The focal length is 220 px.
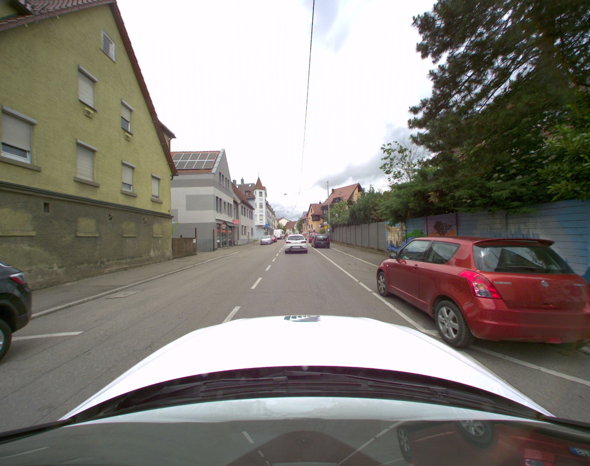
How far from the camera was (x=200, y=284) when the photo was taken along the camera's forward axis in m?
7.16

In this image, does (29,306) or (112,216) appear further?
(112,216)

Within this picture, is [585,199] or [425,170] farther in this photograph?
[425,170]

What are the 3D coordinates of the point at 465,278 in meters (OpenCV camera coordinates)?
(2.16, 0.60, 2.87)

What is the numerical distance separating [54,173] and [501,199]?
13.6 metres

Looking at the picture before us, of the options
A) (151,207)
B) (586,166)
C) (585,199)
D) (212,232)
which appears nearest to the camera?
(586,166)

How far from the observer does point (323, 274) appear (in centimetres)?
818

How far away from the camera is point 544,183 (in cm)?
503

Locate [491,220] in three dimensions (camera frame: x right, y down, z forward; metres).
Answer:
(5.83, -0.33, 6.71)

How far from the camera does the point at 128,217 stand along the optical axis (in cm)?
1089

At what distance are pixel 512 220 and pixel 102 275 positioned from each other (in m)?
14.6

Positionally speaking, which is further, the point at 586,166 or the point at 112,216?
the point at 112,216

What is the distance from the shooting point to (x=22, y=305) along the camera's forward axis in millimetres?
3081

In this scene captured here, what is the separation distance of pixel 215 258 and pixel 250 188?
46867 millimetres

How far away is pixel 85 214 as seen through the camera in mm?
8588

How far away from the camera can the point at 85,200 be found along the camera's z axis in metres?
8.61

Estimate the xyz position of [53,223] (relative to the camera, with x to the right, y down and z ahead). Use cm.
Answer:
(-824, -27, 742)

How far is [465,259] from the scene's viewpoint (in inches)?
119

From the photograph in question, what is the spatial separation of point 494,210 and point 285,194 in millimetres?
29724

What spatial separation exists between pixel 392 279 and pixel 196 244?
17150 mm

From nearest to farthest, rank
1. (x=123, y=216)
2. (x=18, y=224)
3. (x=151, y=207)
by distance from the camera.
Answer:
(x=18, y=224) < (x=123, y=216) < (x=151, y=207)

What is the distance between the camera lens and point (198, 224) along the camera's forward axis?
22.8 meters

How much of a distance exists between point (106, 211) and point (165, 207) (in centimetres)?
449
